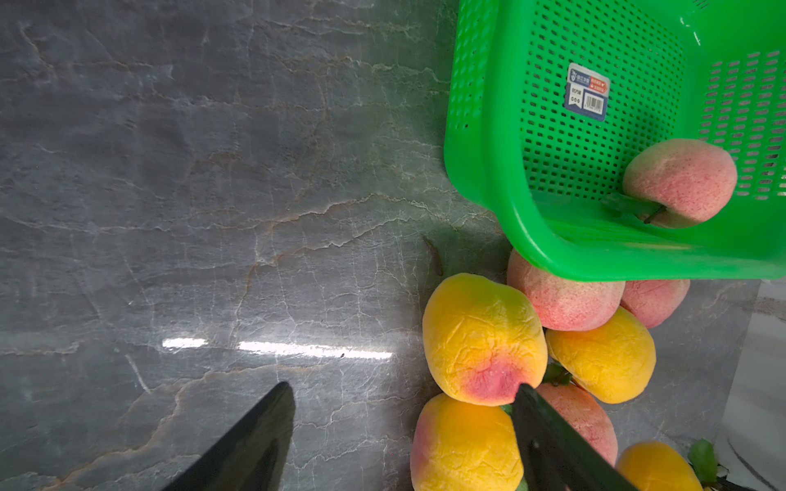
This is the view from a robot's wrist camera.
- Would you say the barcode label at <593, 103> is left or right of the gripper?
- right
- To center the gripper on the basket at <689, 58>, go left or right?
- Going by the photo, right.
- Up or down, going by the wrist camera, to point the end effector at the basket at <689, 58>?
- Move the hand up.
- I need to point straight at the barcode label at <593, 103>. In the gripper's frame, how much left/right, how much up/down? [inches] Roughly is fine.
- Move 7 inches right and 3 inches up.
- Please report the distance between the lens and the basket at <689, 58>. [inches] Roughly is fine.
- I'd estimate 12 inches.
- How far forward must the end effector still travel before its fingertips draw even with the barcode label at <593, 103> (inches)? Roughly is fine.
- Close to 8 inches.
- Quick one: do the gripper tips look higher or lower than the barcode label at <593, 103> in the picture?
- In the picture, the gripper tips appear lower than the barcode label at <593, 103>.
